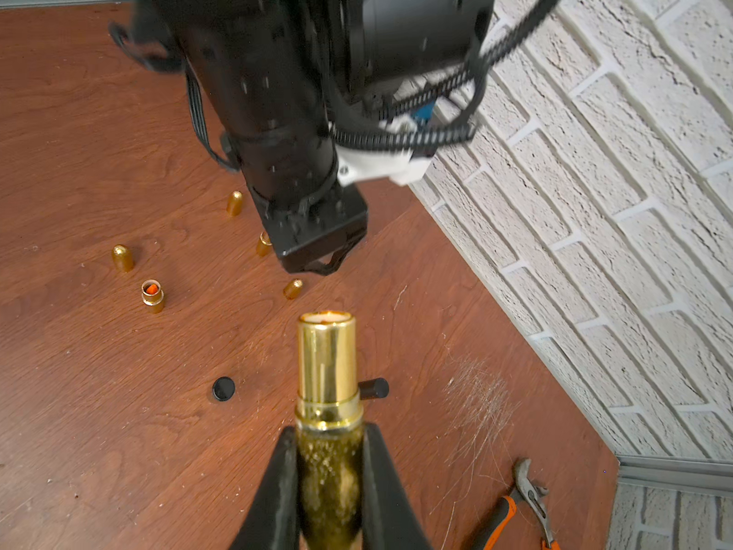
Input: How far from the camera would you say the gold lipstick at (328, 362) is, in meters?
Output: 0.074 meters.
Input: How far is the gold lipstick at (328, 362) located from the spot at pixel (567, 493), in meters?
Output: 0.649 meters.
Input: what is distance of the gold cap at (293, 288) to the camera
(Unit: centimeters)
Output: 40.0 centimeters.
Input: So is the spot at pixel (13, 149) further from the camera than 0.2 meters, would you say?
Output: Yes.
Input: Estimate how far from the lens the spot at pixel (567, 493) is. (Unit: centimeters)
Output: 54.1 centimeters.
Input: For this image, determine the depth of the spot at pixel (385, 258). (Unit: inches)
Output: 20.4 inches.
